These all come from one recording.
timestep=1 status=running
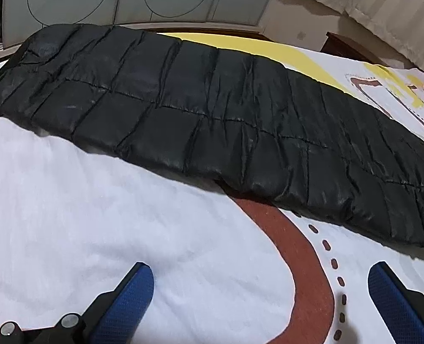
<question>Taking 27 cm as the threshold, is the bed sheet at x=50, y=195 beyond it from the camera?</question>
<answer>no</answer>
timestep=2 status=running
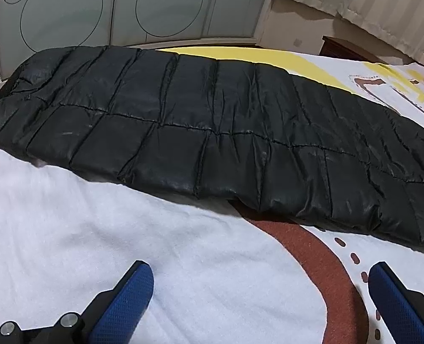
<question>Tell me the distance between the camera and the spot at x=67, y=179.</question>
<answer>around 13.5 cm</answer>
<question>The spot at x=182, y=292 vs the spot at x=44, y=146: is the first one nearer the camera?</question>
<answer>yes</answer>
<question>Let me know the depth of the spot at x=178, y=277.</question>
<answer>around 10.6 cm</answer>
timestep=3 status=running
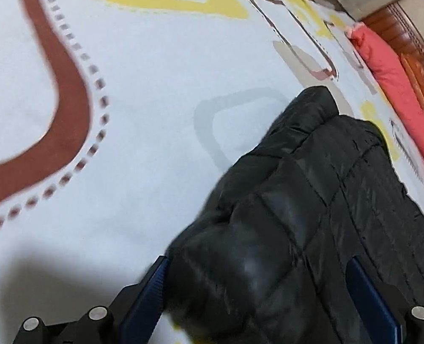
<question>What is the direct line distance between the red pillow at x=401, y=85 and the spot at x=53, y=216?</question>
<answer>around 134.4 cm</answer>
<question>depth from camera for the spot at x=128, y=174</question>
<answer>around 14.7 cm</answer>
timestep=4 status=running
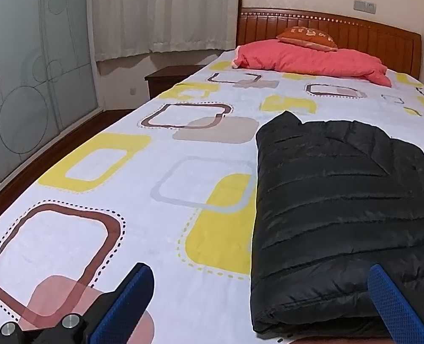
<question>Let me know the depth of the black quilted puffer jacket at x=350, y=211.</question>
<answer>around 23.9 cm</answer>
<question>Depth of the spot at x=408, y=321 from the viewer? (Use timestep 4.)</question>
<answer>around 5.5 cm</answer>
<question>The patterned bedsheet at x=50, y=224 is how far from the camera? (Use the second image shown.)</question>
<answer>around 11.2 cm</answer>
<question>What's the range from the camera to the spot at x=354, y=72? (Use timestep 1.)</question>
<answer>around 45.9 cm</answer>
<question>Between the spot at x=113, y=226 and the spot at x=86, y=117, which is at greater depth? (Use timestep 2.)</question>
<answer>the spot at x=86, y=117</answer>
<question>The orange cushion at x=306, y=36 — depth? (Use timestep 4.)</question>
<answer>around 130.5 cm</answer>
